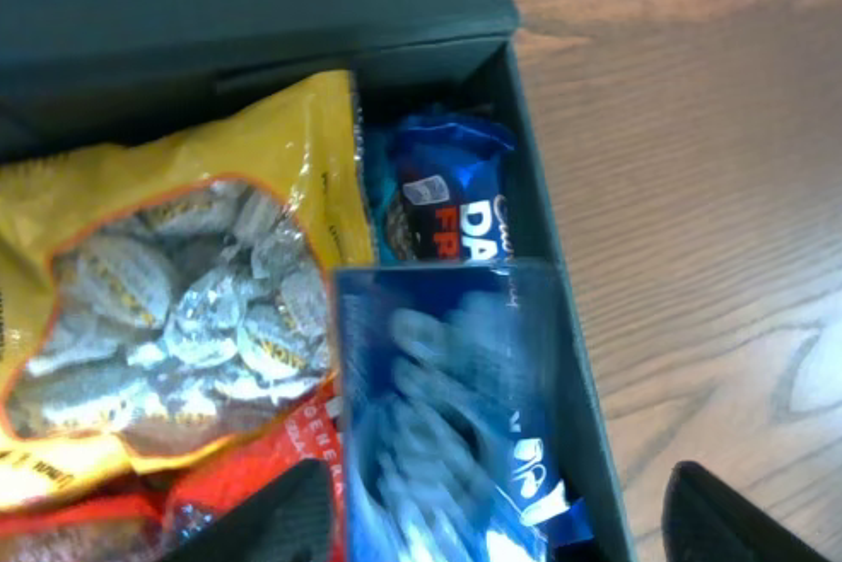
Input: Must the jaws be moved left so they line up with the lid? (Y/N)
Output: Y.
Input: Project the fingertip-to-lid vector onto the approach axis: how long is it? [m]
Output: 0.057 m.
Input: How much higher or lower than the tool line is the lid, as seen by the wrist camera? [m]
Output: Up by 0.070 m.
